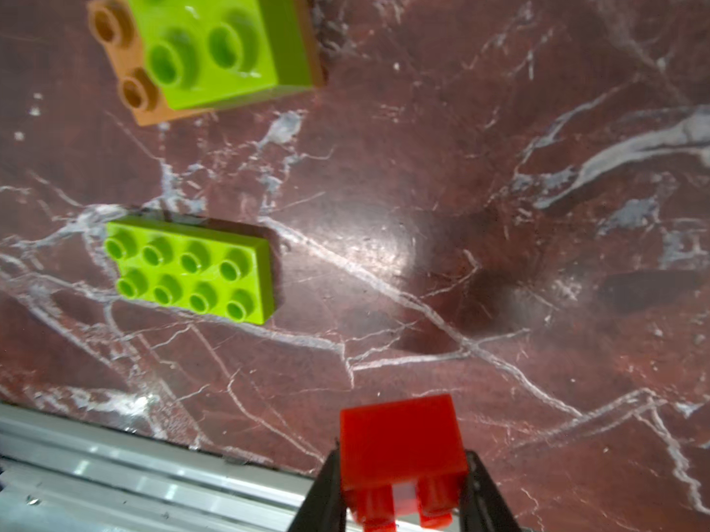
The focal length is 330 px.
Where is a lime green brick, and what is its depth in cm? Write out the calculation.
Pixel: (201, 270)
Edge pixels: (109, 255), (271, 283)
Size in the image = sqrt((271 - 109)^2 + (283 - 255)^2) = 164 px
Actual size: about 6.3 cm
Depth = focal length * actual size / size in the image = 330 * 6.3 / 164 = 12.7 cm
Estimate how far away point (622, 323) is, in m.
0.115
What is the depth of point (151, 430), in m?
0.201
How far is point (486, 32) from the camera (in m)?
0.088
